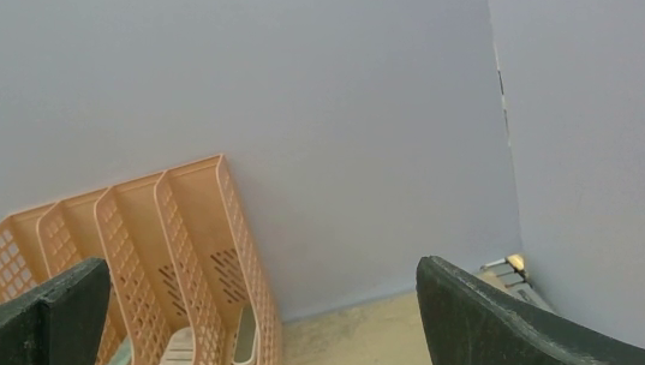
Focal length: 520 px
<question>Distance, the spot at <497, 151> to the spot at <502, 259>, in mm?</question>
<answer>168</answer>
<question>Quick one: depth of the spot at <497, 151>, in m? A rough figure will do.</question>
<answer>0.74</answer>
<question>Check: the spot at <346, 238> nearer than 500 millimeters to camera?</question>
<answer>no</answer>
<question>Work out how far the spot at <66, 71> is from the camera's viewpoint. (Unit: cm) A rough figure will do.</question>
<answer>65</answer>
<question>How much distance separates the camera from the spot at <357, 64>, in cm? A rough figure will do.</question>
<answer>69</answer>
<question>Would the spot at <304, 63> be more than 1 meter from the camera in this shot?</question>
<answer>no</answer>
